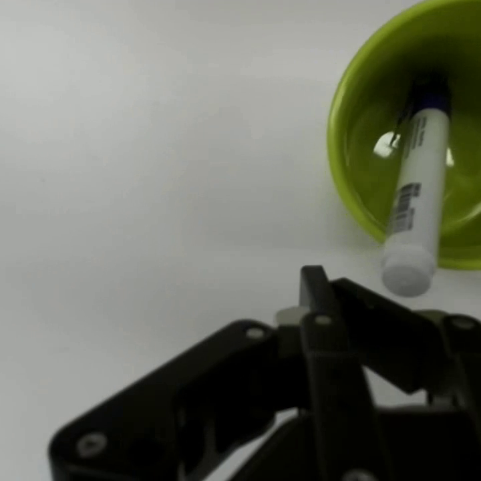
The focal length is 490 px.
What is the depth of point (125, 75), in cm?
27.0
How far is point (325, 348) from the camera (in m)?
0.113
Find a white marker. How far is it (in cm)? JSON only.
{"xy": [411, 248], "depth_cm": 13.4}
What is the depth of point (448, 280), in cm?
24.2
